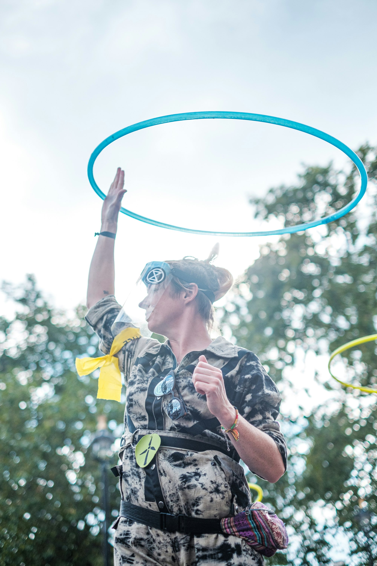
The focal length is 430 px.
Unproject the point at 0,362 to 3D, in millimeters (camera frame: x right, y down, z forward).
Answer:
(-8031, 3405, 18375)

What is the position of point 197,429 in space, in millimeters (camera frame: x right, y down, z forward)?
(38, 600, 1761)

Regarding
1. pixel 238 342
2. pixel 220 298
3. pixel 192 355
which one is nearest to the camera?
pixel 192 355

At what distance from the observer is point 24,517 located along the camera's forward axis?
33.2 feet

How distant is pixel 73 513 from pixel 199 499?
10.3m

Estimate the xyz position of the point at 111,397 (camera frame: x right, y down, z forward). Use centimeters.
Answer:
(-40, 59, 222)

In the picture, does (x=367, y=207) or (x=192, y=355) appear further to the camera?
(x=367, y=207)

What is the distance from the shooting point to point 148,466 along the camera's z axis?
1727 millimetres

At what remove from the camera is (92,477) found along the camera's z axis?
38.1 ft

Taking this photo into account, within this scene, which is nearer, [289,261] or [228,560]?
[228,560]

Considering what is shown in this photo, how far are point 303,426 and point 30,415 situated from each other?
777 cm

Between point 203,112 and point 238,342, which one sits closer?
point 203,112

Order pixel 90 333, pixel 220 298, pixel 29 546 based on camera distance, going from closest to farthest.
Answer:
pixel 220 298
pixel 29 546
pixel 90 333

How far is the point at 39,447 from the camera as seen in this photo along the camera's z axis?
11.5 meters

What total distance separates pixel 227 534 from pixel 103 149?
2.07 metres

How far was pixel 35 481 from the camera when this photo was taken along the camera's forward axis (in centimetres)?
1091

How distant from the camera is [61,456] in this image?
38.5ft

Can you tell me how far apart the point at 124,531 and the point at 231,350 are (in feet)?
2.83

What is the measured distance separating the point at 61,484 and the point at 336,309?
893cm

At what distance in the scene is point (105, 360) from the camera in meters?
2.31

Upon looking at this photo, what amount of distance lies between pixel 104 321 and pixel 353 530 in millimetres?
7350

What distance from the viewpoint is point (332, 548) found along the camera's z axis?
7680 millimetres

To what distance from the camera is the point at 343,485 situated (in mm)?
9586
